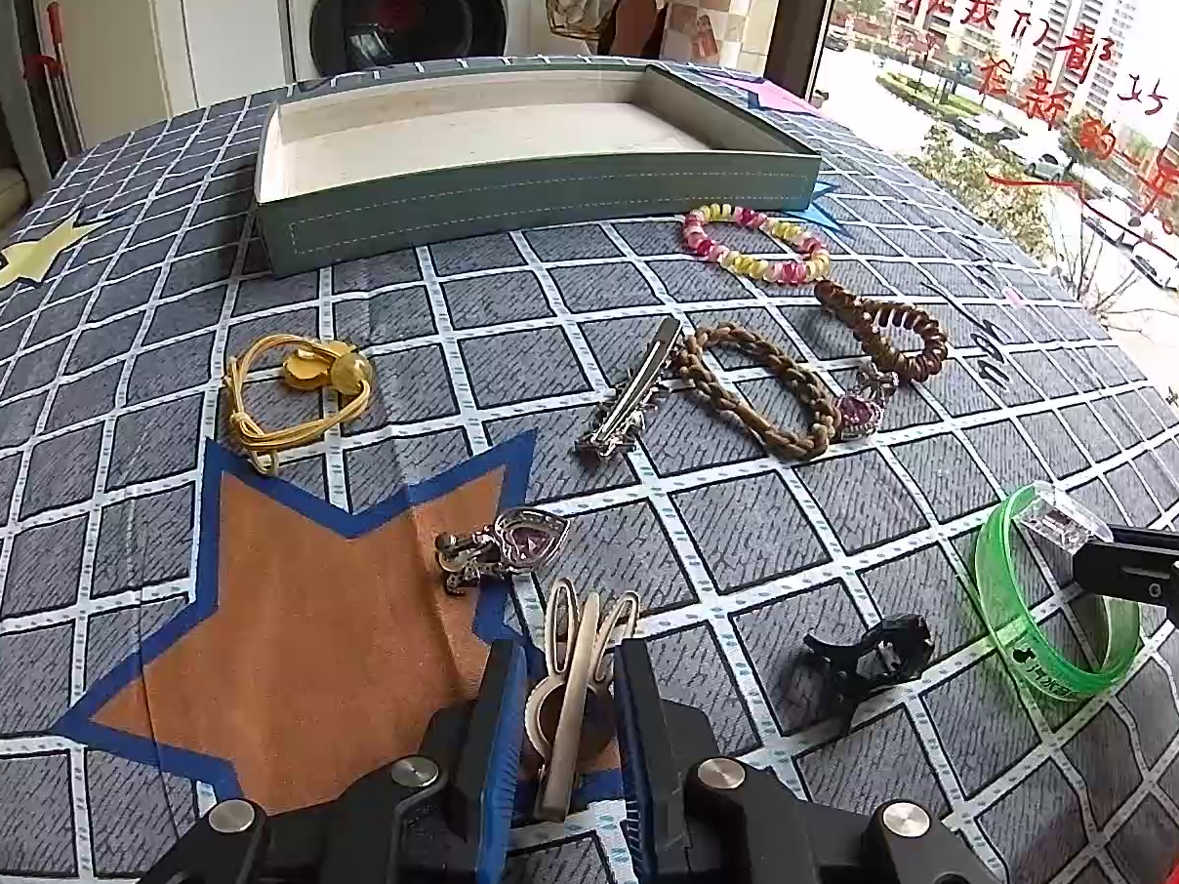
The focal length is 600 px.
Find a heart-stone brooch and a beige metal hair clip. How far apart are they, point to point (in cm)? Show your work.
Heart-stone brooch: pixel (507, 548), depth ≈ 14.8 cm
Beige metal hair clip: pixel (580, 704), depth ≈ 12.2 cm
Difference in the image plane ≈ 3.6 cm
Depth difference = 14.8 - 12.2 = 2.6 cm
Total distance = √(difference in the image plane² + depth difference²) = √(3.6² + 2.6²) = 4.4 cm
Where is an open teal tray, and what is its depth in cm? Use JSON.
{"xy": [526, 217], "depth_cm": 25.1}
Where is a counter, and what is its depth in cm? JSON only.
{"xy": [77, 461], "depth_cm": 15.9}
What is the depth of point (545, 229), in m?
0.259
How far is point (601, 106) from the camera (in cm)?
39.0
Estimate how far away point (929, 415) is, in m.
0.201
